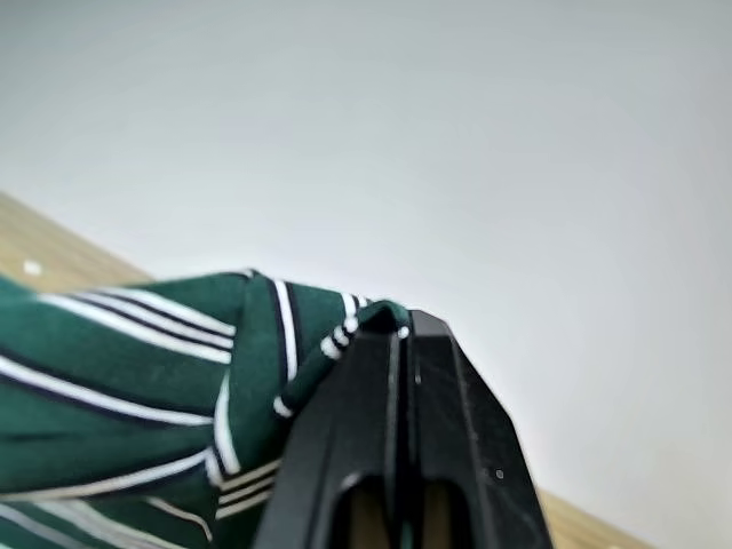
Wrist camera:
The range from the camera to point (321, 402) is 6.3 centimetres.
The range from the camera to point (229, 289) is 8.8 centimetres.
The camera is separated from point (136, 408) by 7.9 centimetres.
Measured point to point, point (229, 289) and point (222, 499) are 4.7 centimetres apart.
